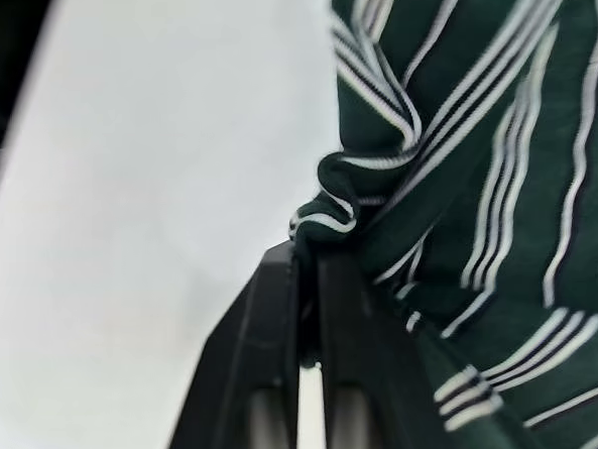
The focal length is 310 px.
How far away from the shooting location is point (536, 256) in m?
0.093

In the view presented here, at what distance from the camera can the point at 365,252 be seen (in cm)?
7.8

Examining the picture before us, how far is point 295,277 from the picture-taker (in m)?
0.067

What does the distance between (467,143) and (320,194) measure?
45mm

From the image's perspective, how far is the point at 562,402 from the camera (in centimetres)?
8.7

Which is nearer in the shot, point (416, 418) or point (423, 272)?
point (416, 418)

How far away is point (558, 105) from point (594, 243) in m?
0.045

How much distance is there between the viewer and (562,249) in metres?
0.093

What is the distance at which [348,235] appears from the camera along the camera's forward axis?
7.5cm

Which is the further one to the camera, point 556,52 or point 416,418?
point 556,52

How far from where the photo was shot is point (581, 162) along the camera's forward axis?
0.096 m

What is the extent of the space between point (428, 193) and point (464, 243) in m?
0.022

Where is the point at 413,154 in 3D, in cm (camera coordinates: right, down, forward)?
(2.9, -1.7, 7.8)

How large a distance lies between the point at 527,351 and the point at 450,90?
0.078 meters

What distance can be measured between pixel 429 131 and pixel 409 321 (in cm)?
5.2

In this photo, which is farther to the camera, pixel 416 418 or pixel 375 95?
pixel 375 95

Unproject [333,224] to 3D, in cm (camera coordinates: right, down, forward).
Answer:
(0.8, 0.0, 7.3)

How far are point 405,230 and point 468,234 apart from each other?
0.025 m

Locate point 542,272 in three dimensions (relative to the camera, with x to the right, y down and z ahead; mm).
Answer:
(74, 15, 92)

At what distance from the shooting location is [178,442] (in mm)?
46

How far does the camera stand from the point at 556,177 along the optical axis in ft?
0.315
